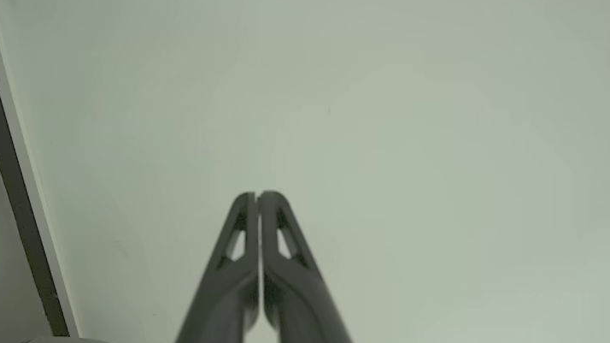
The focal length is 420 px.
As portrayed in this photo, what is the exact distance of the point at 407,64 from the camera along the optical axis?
702 mm

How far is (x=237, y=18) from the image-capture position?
25.26 inches

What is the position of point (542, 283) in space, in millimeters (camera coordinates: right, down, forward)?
(500, 238, 945)

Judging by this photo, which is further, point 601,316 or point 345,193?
point 601,316

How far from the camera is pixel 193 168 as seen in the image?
753 mm

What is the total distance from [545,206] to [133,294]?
85.9cm

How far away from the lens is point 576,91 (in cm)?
74.9

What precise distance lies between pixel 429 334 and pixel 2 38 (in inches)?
41.30

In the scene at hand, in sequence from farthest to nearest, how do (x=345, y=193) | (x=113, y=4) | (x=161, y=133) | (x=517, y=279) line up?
(x=517, y=279), (x=345, y=193), (x=161, y=133), (x=113, y=4)

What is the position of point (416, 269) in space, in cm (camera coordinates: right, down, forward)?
(23.0, 20.3, 90.3)

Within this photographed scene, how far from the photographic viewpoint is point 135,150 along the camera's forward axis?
2.384 feet

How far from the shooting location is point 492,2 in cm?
66.9

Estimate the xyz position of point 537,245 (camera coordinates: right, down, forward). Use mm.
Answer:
(465, 150, 896)

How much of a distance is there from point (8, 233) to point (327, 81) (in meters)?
0.676

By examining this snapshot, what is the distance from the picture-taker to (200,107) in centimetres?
70.2

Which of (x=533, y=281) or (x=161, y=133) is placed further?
(x=533, y=281)

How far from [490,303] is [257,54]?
738mm

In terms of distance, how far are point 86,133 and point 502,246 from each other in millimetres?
837

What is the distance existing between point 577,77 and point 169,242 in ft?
2.579

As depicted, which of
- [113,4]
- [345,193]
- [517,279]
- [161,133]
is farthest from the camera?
[517,279]

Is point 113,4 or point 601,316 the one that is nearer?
point 113,4

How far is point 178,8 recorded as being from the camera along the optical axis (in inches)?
24.60

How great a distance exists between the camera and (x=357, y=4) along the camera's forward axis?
651 millimetres
